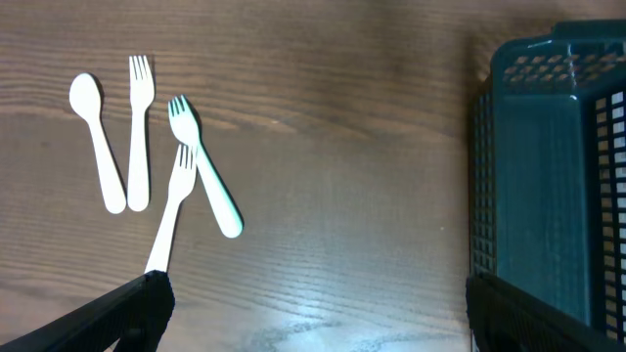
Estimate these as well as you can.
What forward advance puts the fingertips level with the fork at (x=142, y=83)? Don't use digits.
Twenty-eight centimetres.
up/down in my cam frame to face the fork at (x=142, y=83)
Up.
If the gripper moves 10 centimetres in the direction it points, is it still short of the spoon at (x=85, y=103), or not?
Yes.
